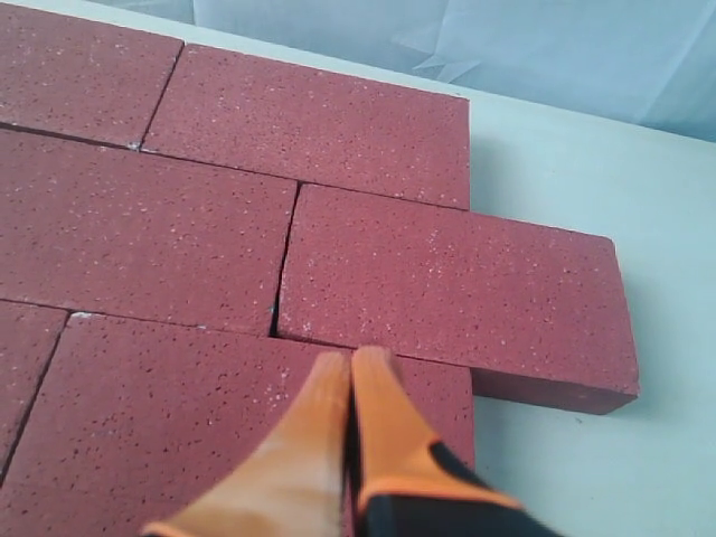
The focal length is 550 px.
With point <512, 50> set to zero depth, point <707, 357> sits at -9 centimeters.
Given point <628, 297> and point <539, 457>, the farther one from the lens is point <628, 297>.
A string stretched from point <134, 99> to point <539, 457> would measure 38 centimeters.
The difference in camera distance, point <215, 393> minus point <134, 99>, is -10 centimeters.
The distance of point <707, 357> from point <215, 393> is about 37 centimeters.
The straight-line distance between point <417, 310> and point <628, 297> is 20 centimeters.
